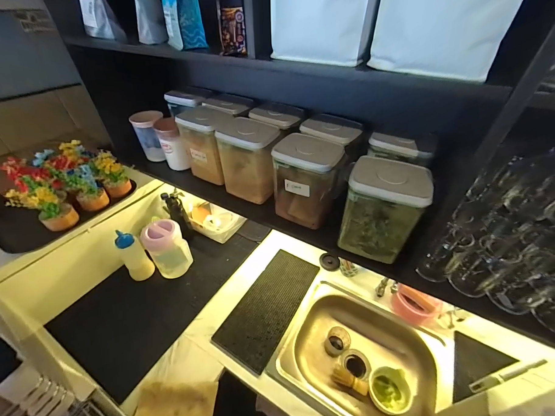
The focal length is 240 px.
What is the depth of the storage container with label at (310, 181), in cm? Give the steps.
Opposite edges: (310, 136), (310, 229)
Actual span ~ 23.7 cm
Apparent span = 229 - 136 = 93 px
Depth = focal length * actual span / apparent span = 240 * 23.7 / 93 = 61.2 cm
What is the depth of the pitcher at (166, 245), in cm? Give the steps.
Opposite edges: (153, 221), (180, 276)
Actual span ~ 23.9 cm
Apparent span = sqrt((180 - 153)**2 + (276 - 221)**2) = 61 px
Depth = focal length * actual span / apparent span = 240 * 23.9 / 61 = 94.0 cm
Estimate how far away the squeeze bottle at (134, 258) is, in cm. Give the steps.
Opposite edges: (117, 230), (144, 280)
Actual span ~ 22.0 cm
Apparent span = sqrt((144 - 117)**2 + (280 - 230)**2) = 57 px
Depth = focal length * actual span / apparent span = 240 * 22.0 / 57 = 92.6 cm
